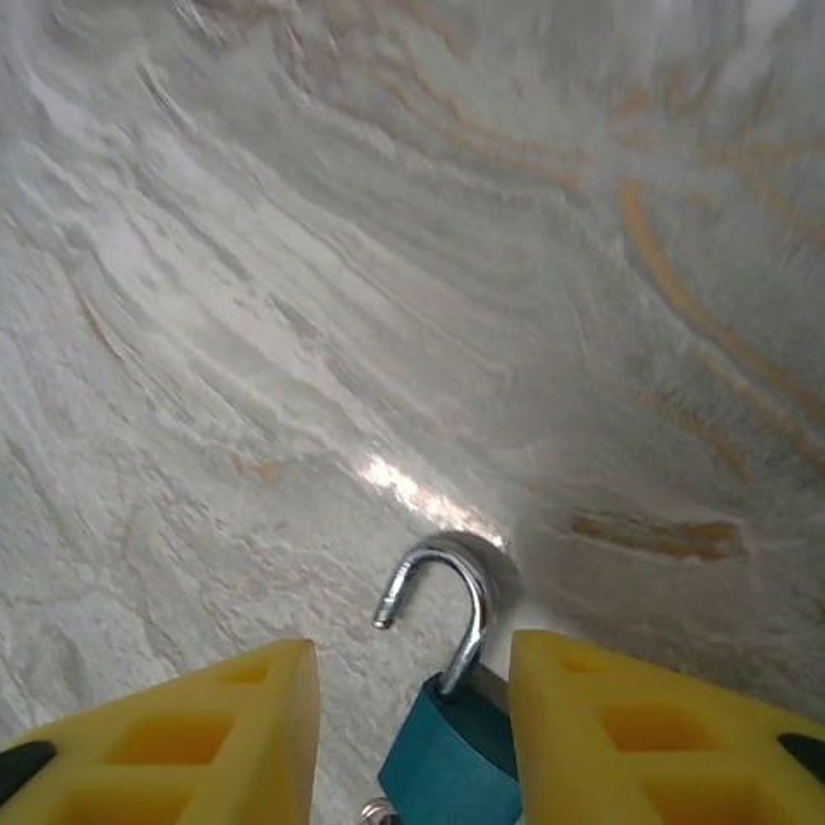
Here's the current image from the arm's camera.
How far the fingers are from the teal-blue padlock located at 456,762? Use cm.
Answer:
2.7
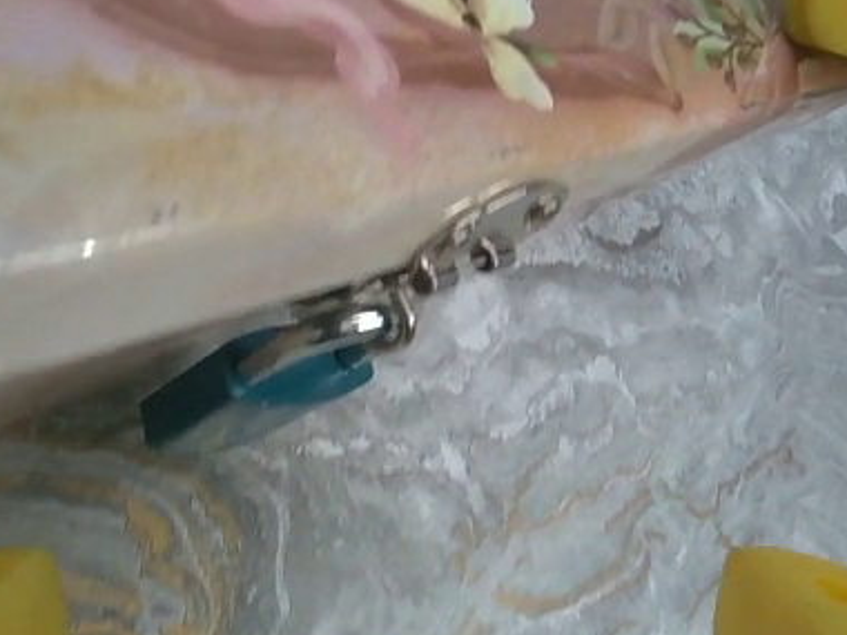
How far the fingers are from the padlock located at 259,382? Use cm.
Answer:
3.4
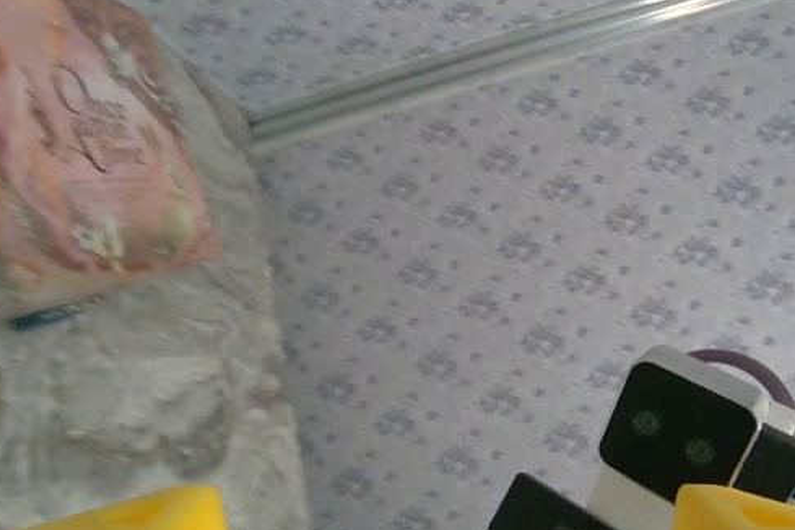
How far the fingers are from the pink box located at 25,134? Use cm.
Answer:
31.3
